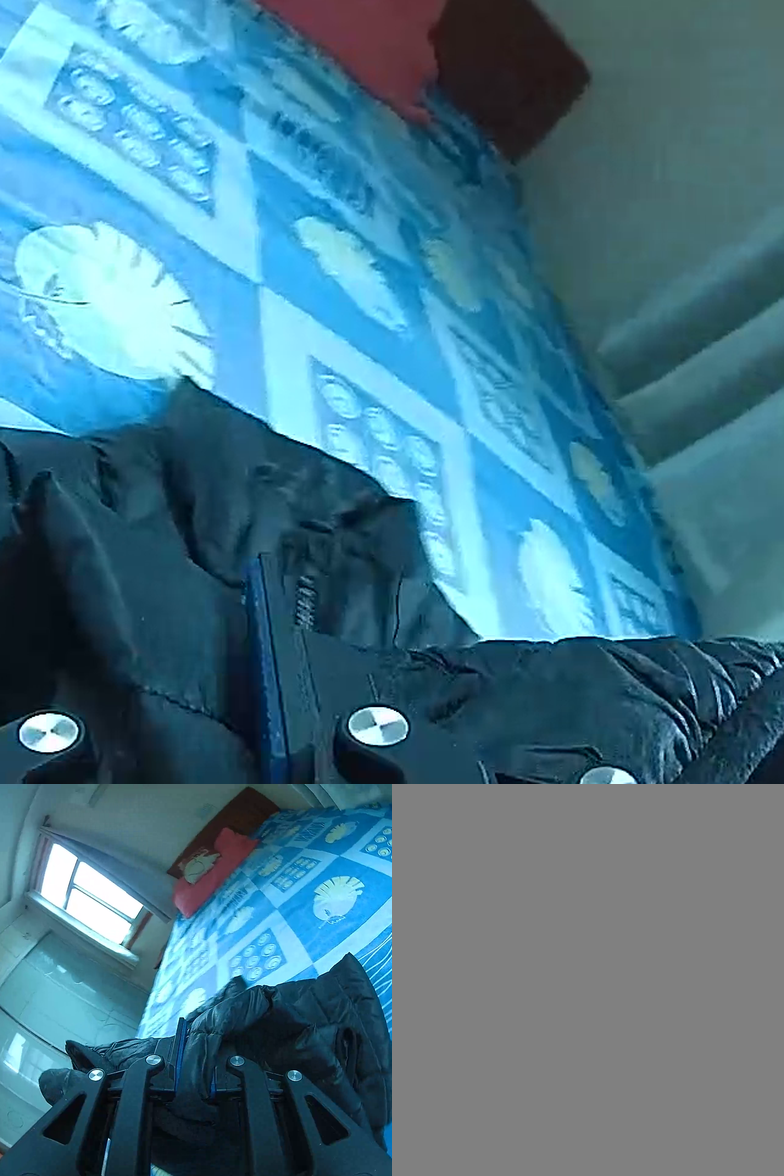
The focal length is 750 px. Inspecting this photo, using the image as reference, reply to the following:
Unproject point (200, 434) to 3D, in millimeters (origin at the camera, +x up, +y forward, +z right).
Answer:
(-21, 349, -91)

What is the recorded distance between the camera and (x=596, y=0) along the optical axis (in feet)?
5.577

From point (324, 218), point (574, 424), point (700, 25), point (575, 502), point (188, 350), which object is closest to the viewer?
point (188, 350)

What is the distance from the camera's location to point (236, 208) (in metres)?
0.591

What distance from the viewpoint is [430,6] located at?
145.6 cm

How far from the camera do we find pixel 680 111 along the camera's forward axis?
1521mm

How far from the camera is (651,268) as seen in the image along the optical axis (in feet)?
4.540

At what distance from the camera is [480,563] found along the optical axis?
0.596m

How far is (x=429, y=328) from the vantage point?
0.780 metres

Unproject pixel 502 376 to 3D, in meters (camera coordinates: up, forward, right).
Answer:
(0.019, 0.892, 0.134)

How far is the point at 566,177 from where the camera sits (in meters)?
1.704

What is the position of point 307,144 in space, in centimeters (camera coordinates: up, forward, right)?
(28.4, 82.7, -8.9)

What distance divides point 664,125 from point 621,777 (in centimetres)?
170.6

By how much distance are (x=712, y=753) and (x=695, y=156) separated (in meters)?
1.487

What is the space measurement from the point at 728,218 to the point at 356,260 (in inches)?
35.73

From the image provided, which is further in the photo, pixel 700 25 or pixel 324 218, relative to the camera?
pixel 700 25

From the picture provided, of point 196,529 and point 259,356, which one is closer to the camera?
point 196,529

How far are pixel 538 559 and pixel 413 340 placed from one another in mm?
239

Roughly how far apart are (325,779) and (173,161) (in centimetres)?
55.2

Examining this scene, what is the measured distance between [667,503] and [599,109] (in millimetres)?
1126

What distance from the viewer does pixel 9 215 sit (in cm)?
36.2

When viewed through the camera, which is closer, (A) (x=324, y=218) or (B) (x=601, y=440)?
(A) (x=324, y=218)

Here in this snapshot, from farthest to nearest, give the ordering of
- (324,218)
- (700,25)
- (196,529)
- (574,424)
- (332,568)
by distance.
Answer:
(700,25) → (574,424) → (324,218) → (332,568) → (196,529)
